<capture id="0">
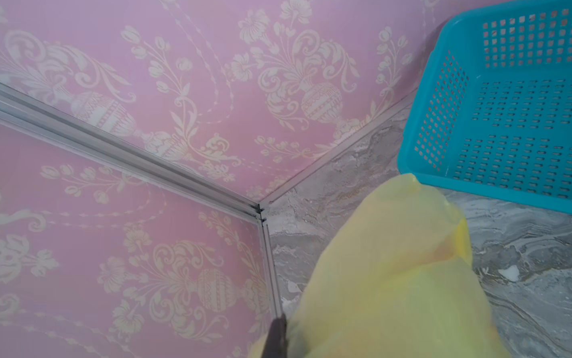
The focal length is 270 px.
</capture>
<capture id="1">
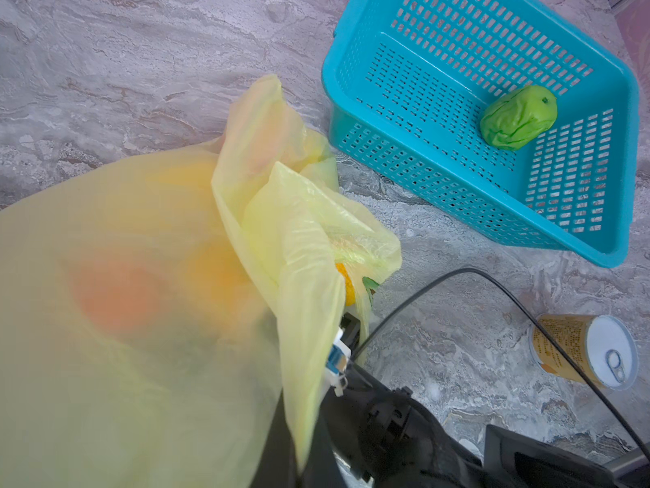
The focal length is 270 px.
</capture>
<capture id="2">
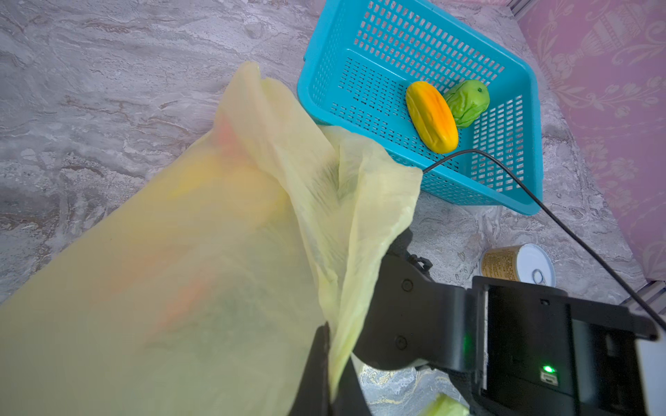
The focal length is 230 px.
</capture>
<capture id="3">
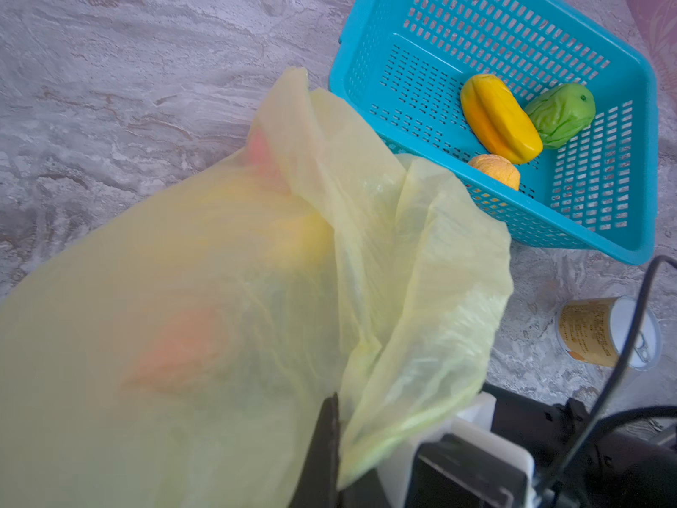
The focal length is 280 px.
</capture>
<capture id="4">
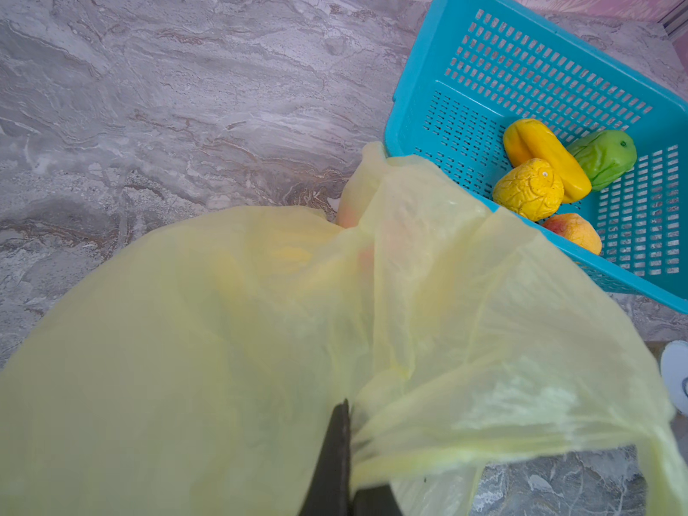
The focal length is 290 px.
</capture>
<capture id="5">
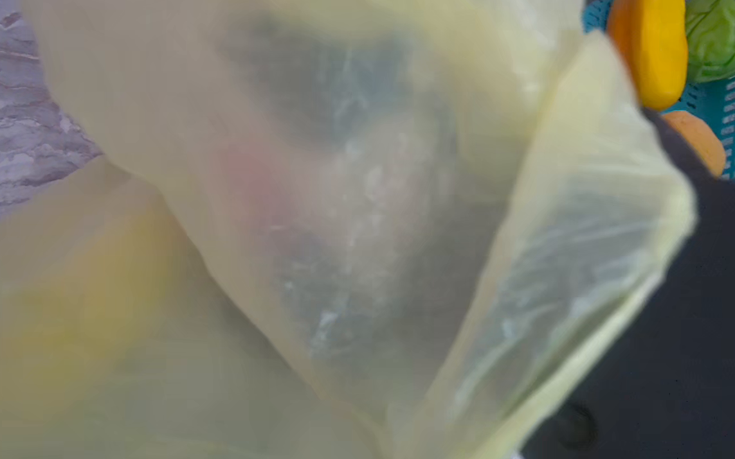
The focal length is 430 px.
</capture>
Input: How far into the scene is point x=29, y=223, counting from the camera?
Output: around 271 millimeters
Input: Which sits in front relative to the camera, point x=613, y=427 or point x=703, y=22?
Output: point x=613, y=427
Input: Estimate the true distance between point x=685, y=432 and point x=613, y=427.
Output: around 10 millimeters
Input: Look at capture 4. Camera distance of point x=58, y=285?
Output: around 273 millimeters
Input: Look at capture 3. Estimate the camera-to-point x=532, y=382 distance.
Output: around 342 millimeters
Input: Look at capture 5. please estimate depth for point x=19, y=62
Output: around 295 millimeters
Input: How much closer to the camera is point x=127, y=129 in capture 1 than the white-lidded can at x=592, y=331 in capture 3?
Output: 51 millimeters
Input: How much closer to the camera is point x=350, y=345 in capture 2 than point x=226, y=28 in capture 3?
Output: 254 millimeters
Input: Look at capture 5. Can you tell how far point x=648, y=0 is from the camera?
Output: around 323 millimeters
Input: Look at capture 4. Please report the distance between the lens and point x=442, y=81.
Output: around 411 millimeters
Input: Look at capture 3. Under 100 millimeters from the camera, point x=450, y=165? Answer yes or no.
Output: no
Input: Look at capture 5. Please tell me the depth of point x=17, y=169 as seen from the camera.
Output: around 279 millimeters
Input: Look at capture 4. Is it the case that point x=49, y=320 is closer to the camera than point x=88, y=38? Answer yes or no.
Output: yes
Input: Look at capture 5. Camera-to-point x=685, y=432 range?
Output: around 59 millimeters
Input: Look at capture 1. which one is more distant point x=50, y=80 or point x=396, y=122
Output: point x=396, y=122
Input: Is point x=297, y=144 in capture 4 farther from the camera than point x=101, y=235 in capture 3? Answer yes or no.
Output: yes
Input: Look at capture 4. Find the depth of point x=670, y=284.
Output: around 299 millimeters
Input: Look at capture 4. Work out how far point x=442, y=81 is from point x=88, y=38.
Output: around 442 millimeters
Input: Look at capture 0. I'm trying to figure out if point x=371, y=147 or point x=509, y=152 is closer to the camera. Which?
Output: point x=509, y=152
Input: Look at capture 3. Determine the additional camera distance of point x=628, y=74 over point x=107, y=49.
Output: around 47 millimeters
